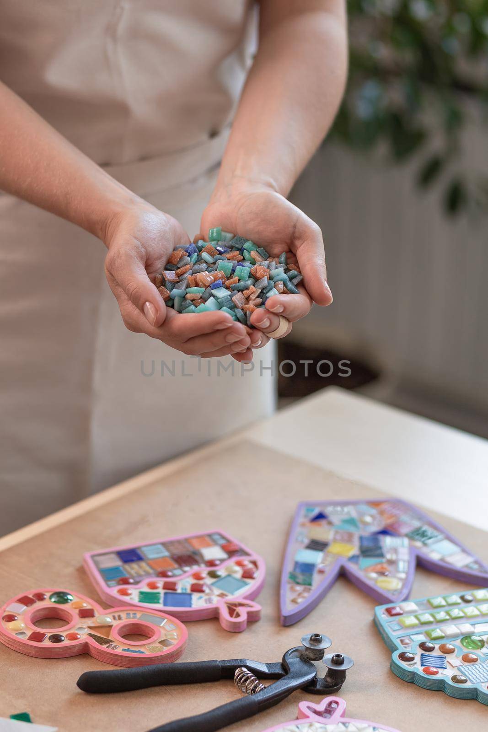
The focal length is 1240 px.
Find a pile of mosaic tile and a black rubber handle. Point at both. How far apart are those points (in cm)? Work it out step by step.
Pile of mosaic tile: pixel (224, 276), depth ≈ 100.2 cm
Black rubber handle: pixel (149, 677), depth ≈ 89.6 cm
Offset in the image plane ≈ 30.1 cm
Depth offset = 100.2 - 89.6 = 10.6 cm
Distance = √(offset in the image plane² + depth offset²) = √(30.1² + 10.6²) = 31.9 cm
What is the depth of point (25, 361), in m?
1.180
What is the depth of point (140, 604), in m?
0.979
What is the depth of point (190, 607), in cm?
97.9
